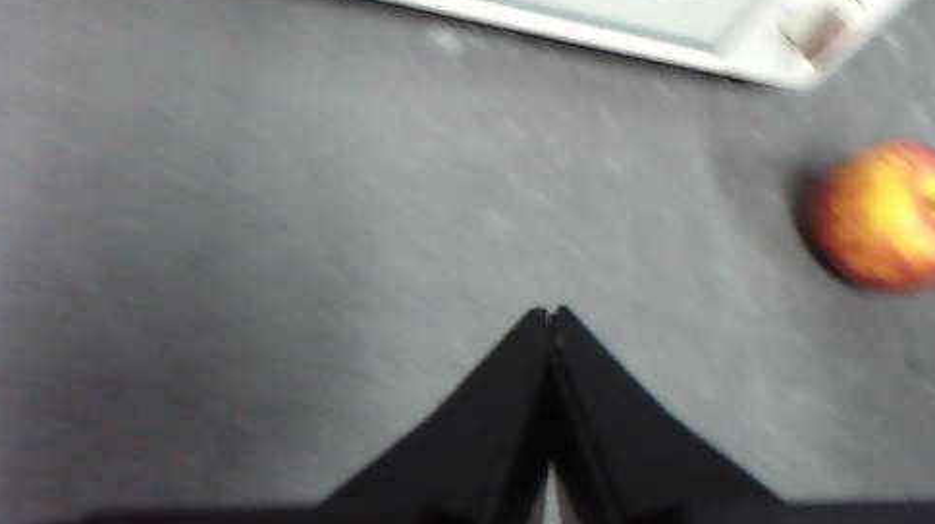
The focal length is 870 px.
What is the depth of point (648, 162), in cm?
44.1
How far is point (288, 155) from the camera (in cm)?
35.3
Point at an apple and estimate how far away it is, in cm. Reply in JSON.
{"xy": [897, 212], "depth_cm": 42.1}
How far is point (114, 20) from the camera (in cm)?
35.4
